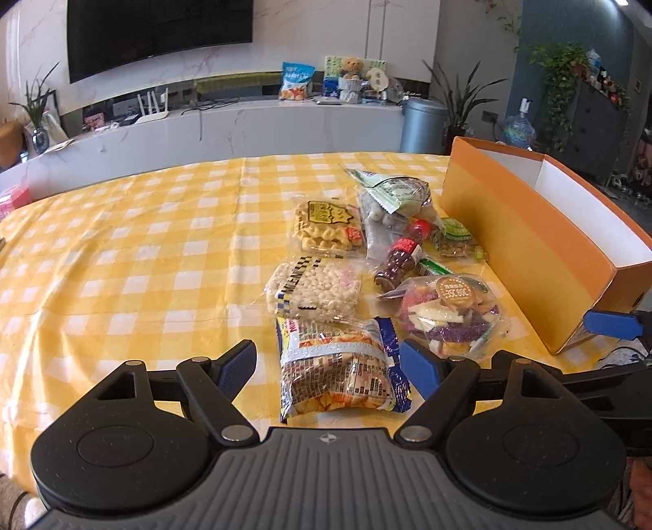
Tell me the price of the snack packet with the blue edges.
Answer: I can't tell its price from the photo.
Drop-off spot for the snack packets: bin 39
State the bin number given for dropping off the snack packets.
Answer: The snack packets go to bin 39.
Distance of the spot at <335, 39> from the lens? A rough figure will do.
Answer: Roughly 141cm
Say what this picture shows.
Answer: It shows a pile of packaged snacks beside an open orange box on a checkered tablecloth, with black gripper parts in the foreground.
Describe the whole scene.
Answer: Several packaged snacks are piled on a table covered with a yellow and white checkered cloth, next to an open orange box. Black gripper parts with blue tips reach in from the bottom and right of the view. Behind the table are a low counter with assorted items, a wall-mounted screen and some plants.
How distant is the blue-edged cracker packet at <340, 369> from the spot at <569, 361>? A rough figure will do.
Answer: Roughly 24cm
